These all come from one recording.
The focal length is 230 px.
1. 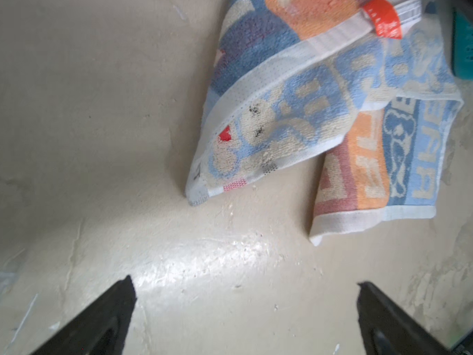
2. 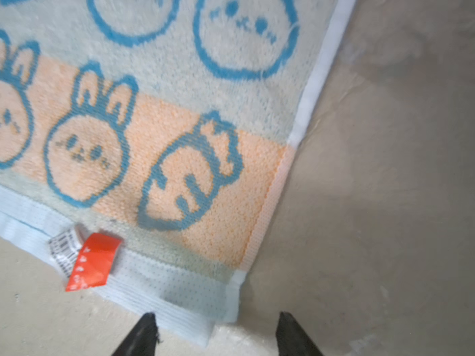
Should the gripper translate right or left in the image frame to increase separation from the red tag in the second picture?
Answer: Right
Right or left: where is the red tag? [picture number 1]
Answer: Right
